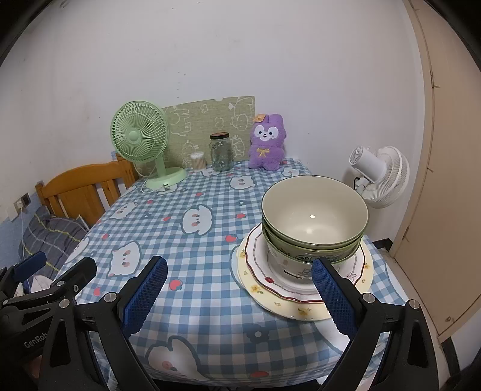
How far is the green desk fan near (139,128) from where the picture was taken? Use a full sentence.
The range from the camera to the green desk fan near (139,128) is 46.8 cm.
Do you know how wide the purple plush is? Use a full sentence.
The real width of the purple plush is roughly 12.0 cm.
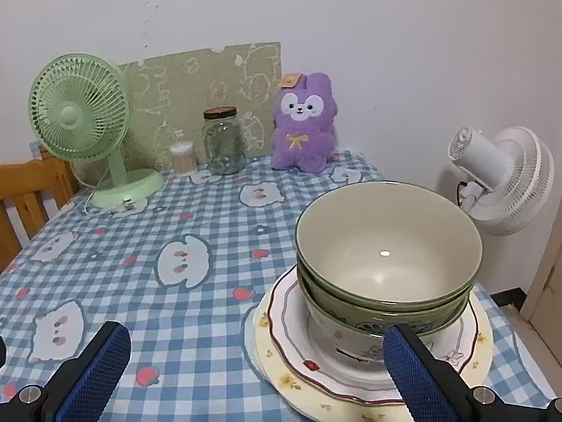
How far is the cream plate near (342,414) from where the picture was taken? Use a full sentence.
The range from the camera to the cream plate near (342,414) is 18.3 cm.
